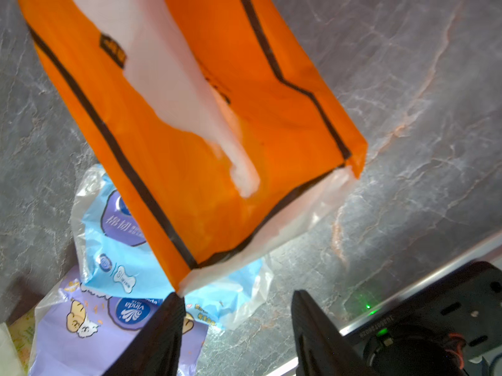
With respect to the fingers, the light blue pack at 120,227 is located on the left.
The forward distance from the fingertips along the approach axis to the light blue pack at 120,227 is seven centimetres.
